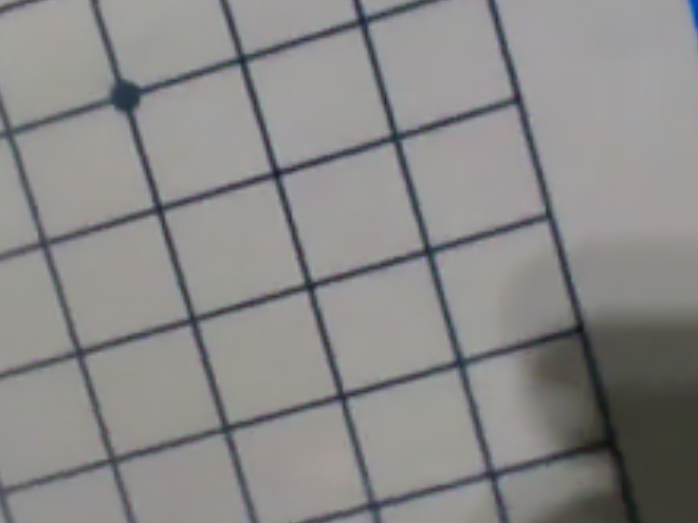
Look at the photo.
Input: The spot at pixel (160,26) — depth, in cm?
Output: 27.4 centimeters
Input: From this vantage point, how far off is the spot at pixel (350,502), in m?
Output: 0.283 meters
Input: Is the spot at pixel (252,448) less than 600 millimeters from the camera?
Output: yes
